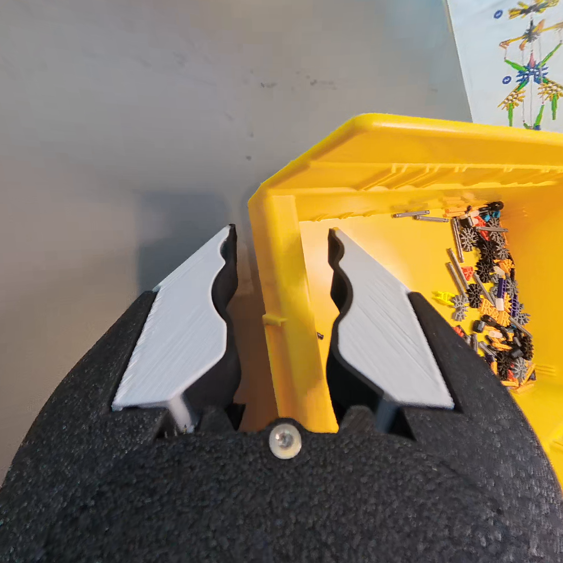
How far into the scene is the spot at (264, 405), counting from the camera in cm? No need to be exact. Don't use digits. eighteen centimetres
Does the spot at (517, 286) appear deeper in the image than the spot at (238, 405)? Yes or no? yes
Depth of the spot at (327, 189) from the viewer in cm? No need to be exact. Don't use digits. fourteen centimetres
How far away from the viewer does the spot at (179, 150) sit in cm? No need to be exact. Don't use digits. sixteen centimetres
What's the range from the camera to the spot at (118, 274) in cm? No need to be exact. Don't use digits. fifteen centimetres
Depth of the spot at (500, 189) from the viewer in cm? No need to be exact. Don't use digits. twenty-one centimetres
